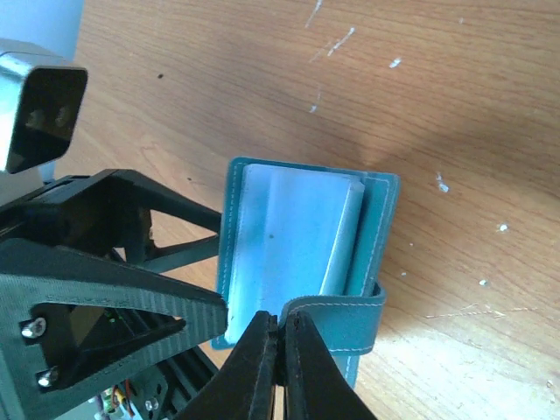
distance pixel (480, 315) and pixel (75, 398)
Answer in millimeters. 174
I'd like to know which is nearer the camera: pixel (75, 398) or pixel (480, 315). pixel (75, 398)
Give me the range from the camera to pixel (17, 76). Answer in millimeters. 112
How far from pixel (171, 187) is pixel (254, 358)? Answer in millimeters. 265
